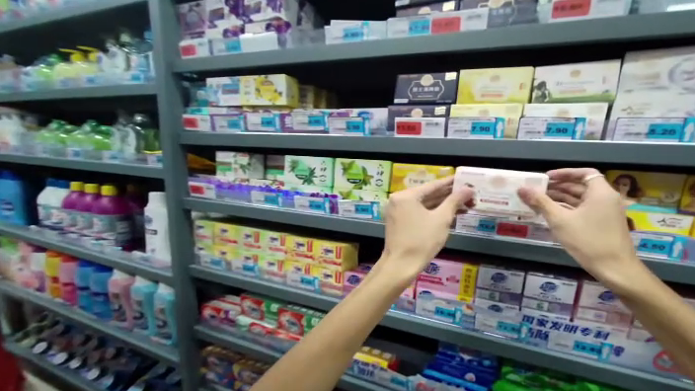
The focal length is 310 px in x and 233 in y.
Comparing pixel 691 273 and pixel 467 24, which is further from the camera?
pixel 467 24

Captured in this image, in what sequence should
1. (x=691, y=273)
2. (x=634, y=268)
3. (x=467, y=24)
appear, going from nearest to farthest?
(x=634, y=268) → (x=691, y=273) → (x=467, y=24)

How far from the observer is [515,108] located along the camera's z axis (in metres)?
0.37

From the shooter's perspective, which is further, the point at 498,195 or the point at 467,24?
the point at 467,24

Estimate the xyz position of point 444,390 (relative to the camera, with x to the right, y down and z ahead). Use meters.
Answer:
(0.151, 0.429, 0.451)

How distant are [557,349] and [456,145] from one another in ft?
1.35

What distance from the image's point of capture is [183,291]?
2.724 ft

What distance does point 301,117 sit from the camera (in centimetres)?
58.2

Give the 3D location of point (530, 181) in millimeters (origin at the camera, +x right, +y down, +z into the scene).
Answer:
(186, -22, 283)

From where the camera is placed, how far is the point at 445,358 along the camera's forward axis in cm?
49.9

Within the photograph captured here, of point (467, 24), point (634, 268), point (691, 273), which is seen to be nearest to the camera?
point (634, 268)

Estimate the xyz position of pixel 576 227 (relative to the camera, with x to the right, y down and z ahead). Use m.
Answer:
(0.201, 0.037, 0.228)

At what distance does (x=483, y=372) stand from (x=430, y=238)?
0.43 meters

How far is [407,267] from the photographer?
0.27m

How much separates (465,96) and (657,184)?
0.30 m

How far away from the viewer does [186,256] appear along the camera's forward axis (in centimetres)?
82.2

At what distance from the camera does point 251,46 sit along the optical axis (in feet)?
2.08

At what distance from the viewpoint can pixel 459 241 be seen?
39.4cm

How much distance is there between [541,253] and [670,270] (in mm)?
160

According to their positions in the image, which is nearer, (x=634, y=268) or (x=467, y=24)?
(x=634, y=268)

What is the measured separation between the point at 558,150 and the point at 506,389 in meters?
0.50

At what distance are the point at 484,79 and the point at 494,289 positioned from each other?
393 mm

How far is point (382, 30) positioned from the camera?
47.4 centimetres
